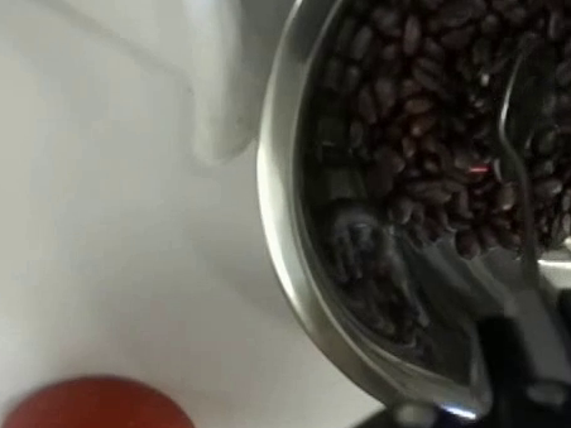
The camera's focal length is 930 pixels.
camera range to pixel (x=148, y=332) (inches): 14
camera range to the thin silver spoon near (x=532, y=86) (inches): 12
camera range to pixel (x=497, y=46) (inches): 11
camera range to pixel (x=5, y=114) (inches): 12
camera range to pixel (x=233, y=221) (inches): 13
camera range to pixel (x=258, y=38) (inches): 11
